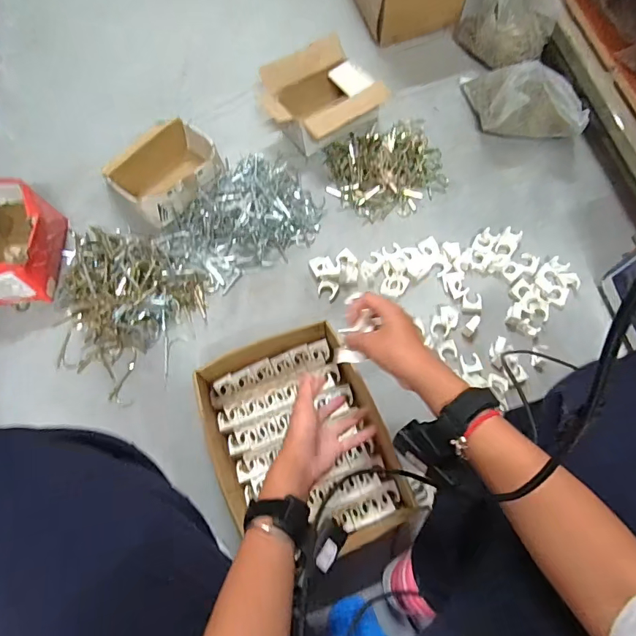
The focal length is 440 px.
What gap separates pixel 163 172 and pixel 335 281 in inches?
15.93

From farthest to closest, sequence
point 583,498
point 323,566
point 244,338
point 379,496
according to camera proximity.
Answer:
point 244,338 → point 379,496 → point 323,566 → point 583,498

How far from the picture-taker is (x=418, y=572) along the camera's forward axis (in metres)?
0.55

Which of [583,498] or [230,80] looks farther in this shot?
[230,80]

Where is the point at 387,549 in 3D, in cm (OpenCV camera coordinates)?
(10.5, 35.2, 67.6)

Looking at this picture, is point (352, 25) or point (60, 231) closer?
point (60, 231)

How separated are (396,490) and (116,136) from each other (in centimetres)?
89.6

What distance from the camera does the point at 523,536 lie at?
0.35 meters

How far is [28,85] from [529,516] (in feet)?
4.04

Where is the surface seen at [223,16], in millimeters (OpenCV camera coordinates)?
(-224, -713, 1036)

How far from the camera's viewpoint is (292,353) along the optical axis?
0.74m

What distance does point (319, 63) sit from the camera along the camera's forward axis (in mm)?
866

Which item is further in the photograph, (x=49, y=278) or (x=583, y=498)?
(x=49, y=278)

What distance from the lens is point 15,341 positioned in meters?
0.78

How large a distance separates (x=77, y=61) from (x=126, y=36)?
126 millimetres

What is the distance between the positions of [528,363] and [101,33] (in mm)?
1183

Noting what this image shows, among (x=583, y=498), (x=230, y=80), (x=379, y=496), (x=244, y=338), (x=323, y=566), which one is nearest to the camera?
(x=583, y=498)

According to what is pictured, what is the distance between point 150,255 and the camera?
0.81 metres

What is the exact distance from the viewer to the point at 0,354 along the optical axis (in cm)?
77.0

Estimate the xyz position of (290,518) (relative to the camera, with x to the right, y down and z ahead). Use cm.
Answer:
(-2.6, 19.0, 42.2)

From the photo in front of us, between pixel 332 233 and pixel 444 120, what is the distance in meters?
0.36

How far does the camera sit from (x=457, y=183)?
0.88 meters

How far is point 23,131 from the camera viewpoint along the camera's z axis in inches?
36.98
